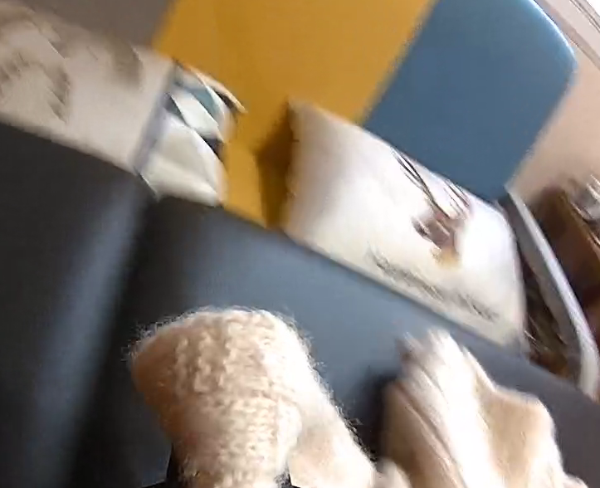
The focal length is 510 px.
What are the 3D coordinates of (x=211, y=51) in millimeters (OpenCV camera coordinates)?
(-138, -326, 806)

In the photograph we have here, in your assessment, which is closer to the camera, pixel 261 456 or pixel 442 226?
pixel 261 456

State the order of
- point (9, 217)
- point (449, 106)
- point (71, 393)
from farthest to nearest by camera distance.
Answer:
point (449, 106) > point (9, 217) > point (71, 393)

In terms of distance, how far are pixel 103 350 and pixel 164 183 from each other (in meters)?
0.364

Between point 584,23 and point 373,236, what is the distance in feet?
3.273

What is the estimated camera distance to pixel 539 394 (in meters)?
0.538

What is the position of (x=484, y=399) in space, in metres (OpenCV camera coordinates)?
(0.154, 0.121, 0.387)

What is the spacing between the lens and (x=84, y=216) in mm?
331

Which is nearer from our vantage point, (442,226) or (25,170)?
(25,170)

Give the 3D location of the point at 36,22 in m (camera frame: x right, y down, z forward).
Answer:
(-0.371, -0.343, 0.637)

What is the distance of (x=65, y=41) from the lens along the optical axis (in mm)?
638

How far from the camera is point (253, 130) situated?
0.891 m

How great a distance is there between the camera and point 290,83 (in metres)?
0.859

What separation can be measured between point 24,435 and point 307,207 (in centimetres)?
56.5

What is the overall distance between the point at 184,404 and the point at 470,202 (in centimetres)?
92.0

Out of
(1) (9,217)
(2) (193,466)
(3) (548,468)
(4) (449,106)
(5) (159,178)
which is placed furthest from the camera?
(4) (449,106)

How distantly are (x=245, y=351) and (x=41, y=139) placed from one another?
0.325m

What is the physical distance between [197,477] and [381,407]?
0.971 ft

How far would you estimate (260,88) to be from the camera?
0.854 meters

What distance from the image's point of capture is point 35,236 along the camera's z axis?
29.3 centimetres

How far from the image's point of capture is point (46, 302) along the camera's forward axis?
0.268 m

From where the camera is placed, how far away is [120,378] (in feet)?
0.863

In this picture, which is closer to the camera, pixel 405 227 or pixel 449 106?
pixel 405 227
